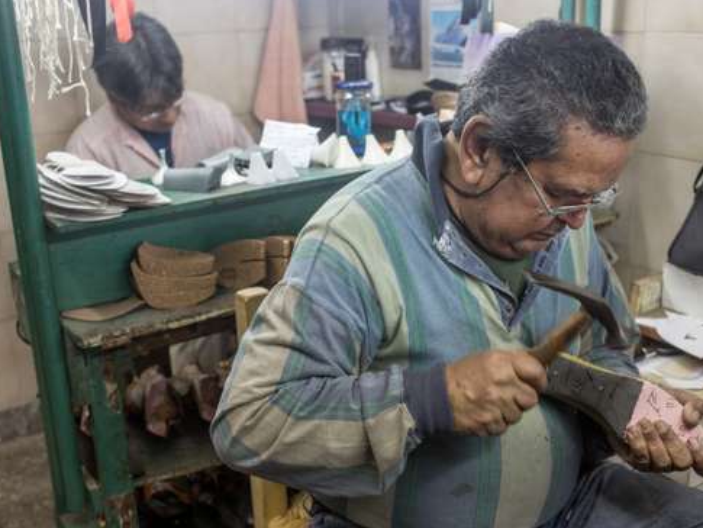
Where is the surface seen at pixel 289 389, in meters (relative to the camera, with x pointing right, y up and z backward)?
(-0.09, -0.18, -1.29)

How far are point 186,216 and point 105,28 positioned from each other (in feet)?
1.69

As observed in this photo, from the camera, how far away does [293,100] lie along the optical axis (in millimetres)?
3818

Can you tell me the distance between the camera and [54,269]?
216cm

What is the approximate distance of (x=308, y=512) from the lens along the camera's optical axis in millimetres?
1696

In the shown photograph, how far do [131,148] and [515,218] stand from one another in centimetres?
201

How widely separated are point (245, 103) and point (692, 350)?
2.30 meters

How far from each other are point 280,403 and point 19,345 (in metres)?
2.40

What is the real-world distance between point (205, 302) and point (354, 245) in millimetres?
985

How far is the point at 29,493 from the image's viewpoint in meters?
3.09

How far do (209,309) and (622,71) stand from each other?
1264mm

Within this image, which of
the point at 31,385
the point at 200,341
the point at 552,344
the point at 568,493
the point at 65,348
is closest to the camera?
the point at 552,344

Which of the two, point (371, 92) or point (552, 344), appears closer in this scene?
point (552, 344)

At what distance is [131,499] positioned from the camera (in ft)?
7.21

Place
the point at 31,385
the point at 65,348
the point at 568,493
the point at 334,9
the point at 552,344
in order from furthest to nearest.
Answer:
the point at 334,9 → the point at 31,385 → the point at 65,348 → the point at 568,493 → the point at 552,344

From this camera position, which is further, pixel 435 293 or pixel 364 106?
pixel 364 106

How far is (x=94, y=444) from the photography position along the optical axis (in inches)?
85.6

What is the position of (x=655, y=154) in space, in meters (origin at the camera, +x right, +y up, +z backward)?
(0.95, 0.34, -2.72)

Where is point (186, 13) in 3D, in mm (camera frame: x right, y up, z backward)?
(-678, 1027, -3605)

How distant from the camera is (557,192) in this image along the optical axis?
4.50ft

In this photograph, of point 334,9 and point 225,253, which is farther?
point 334,9

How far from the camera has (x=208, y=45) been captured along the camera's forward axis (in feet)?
12.1

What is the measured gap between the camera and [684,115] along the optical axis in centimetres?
260
